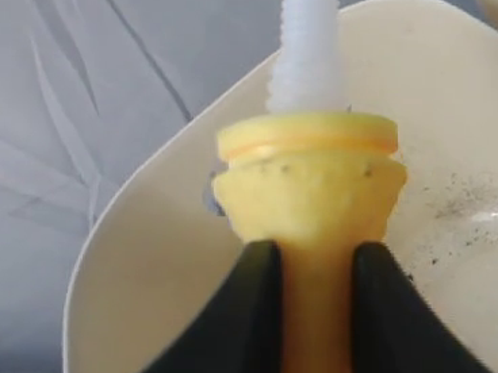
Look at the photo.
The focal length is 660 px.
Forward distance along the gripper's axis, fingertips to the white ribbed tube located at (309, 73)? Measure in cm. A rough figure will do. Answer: 1 centimeter
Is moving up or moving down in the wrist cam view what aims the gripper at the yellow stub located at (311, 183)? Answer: up
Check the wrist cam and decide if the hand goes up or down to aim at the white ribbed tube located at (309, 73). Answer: up
